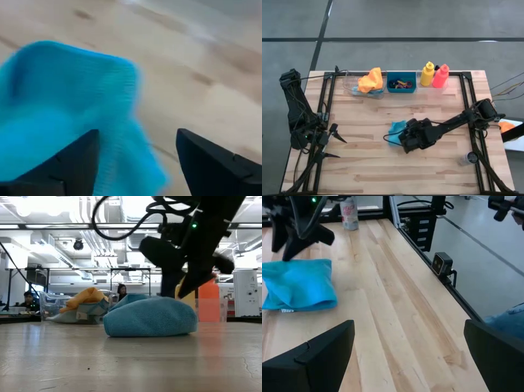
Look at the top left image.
the teal cloth @ (49,100) approach depth from the fingertips (millimeters):
42
the teal cloth @ (49,100) left/right of gripper:
left
